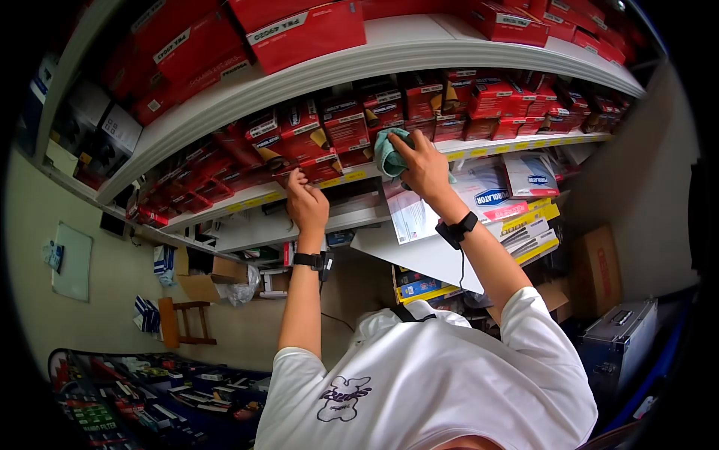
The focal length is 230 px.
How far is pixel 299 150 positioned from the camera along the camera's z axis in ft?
1.376

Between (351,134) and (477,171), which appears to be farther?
(477,171)

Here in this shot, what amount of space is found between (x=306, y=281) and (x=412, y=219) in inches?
17.03

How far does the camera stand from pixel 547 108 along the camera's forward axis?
1.219 feet

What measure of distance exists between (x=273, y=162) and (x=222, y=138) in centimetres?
12.1

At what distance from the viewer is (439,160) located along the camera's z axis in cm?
40.3

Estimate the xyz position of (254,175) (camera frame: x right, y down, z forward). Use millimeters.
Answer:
(-241, -97, 504)

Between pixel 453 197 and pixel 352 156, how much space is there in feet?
0.761

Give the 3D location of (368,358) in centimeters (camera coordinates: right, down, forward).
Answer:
(2.0, 22.9, 32.1)

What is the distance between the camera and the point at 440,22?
255mm

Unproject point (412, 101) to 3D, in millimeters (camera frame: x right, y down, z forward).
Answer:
(107, -218, 388)

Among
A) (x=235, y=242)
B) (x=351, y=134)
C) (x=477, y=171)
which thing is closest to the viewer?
(x=351, y=134)

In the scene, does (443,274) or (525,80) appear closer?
(525,80)

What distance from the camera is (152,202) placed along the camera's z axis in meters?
0.449

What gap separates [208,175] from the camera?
1.501 feet

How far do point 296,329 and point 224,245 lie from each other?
0.705 m

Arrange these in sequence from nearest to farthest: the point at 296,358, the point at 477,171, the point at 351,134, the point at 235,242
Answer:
1. the point at 296,358
2. the point at 351,134
3. the point at 477,171
4. the point at 235,242

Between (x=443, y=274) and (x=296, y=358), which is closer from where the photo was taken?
(x=296, y=358)

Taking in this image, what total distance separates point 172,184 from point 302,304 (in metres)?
0.421

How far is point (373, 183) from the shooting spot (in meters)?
0.740

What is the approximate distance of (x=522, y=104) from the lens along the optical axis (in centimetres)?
36.1

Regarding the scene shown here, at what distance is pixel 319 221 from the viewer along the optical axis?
473mm

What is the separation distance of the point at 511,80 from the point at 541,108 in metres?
0.115
